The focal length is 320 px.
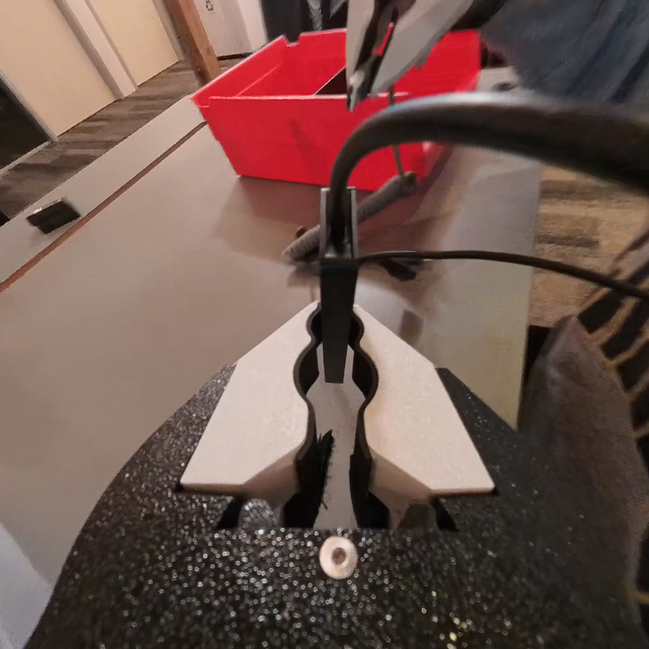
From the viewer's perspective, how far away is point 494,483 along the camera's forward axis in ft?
0.202

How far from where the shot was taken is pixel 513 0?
0.225m

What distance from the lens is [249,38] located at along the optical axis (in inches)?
145.00

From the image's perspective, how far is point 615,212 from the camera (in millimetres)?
1235

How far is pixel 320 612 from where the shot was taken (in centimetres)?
4.2

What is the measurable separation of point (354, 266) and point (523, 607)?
0.247ft

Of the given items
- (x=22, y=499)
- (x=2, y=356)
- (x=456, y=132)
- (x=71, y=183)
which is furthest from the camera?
(x=71, y=183)

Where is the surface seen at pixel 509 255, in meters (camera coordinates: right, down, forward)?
(0.158, -0.057, 0.266)

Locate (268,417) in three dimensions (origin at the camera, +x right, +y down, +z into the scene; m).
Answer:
(-0.014, 0.024, 0.078)

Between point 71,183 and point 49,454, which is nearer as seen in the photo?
point 49,454

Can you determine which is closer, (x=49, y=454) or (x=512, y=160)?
(x=49, y=454)

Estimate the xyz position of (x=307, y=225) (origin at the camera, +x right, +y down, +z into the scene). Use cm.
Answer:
(-1.9, -11.1, 36.9)

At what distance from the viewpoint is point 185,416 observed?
7.9 centimetres

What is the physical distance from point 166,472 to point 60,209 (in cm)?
58.3

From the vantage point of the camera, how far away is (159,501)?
0.060 m

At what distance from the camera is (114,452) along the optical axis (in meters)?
0.241

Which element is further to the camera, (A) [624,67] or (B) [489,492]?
(A) [624,67]

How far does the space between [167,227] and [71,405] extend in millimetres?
250

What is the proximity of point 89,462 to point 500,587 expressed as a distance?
0.291m

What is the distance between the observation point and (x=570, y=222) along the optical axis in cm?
125.2

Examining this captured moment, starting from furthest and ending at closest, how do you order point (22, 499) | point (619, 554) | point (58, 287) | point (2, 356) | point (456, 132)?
point (58, 287) > point (2, 356) > point (22, 499) > point (619, 554) > point (456, 132)

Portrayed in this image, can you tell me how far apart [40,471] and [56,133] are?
4416mm

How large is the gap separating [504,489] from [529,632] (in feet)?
0.080
